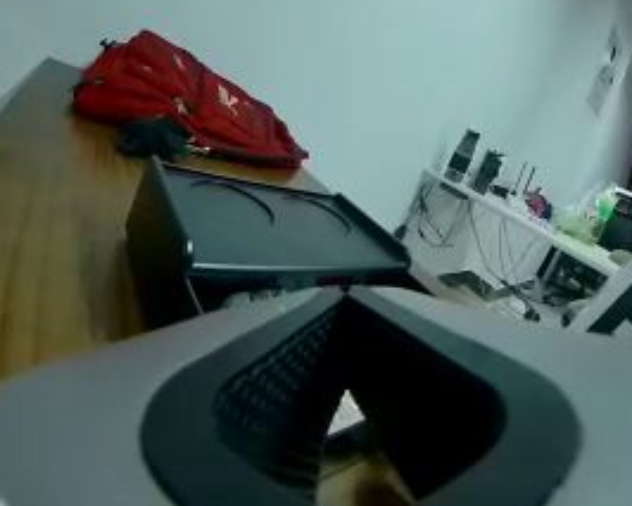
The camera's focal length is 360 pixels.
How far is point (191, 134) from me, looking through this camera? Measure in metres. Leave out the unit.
0.55
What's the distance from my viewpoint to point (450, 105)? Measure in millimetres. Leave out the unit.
1490
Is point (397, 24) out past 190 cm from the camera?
no
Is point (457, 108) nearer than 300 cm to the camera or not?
yes
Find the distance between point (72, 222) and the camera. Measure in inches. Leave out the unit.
12
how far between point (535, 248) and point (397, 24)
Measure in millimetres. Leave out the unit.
2510
